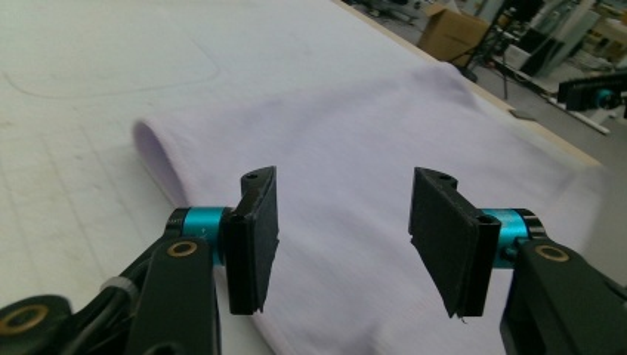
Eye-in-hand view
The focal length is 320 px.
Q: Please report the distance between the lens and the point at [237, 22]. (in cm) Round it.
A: Looks like 38 centimeters.
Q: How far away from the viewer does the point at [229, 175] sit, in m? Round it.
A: Roughly 0.20 meters.
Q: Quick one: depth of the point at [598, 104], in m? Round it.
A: Maybe 0.34 meters.
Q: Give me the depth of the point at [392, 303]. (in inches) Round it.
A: I'd say 7 inches.
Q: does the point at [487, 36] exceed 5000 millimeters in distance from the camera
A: no
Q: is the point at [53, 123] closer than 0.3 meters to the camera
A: yes
